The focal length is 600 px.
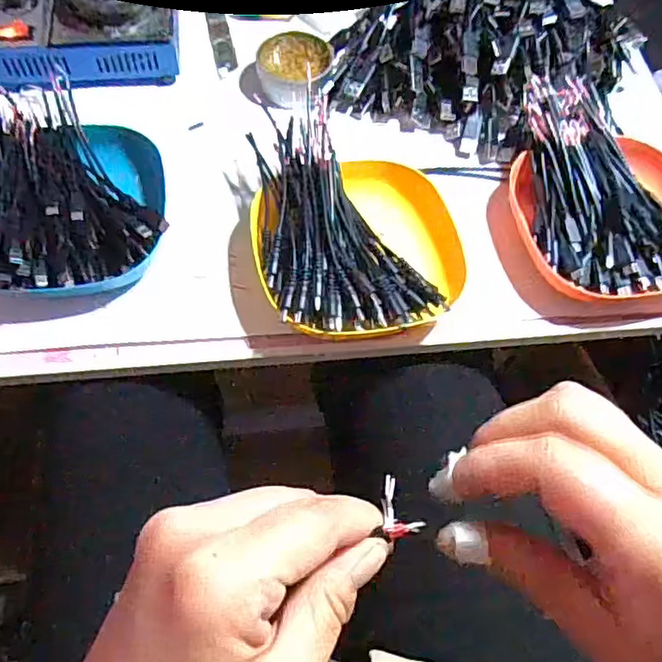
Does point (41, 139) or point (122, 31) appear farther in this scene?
point (122, 31)

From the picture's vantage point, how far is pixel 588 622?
0.646 feet

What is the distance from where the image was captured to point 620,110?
20.65 inches

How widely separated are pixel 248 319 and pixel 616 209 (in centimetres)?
25.6

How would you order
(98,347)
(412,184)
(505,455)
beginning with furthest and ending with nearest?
(412,184)
(98,347)
(505,455)

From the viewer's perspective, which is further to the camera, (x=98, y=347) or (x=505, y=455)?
(x=98, y=347)

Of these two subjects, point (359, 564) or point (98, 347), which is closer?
point (359, 564)

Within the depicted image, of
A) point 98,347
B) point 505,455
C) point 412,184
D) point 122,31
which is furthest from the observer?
point 122,31

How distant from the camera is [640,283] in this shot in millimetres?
400

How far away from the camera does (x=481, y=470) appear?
0.198 meters

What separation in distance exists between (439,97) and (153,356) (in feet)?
0.993

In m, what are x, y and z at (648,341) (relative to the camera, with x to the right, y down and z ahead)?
(0.292, 0.010, 0.555)

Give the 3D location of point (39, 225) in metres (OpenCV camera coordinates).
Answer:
(-0.189, -0.068, 0.391)

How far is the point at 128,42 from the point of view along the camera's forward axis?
19.08 inches

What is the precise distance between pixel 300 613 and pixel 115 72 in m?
0.451

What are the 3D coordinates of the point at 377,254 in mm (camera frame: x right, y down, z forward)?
(32, -52, 412)

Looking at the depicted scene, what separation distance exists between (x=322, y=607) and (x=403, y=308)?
0.750ft

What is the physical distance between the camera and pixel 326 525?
0.191 m

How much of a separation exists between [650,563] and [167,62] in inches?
19.31

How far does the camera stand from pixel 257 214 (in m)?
0.417

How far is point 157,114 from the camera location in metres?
0.492

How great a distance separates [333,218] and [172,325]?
13.0 centimetres

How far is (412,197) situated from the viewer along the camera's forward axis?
438 mm
